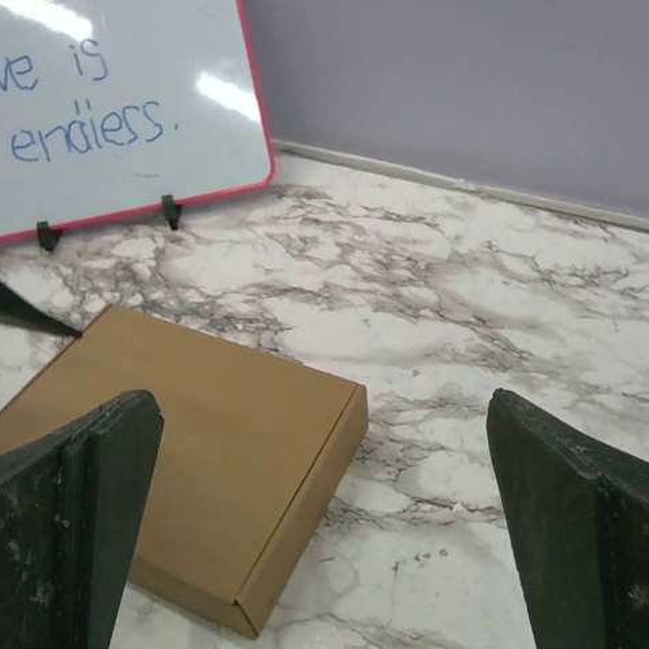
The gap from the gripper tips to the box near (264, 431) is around twenty-nine centimetres.
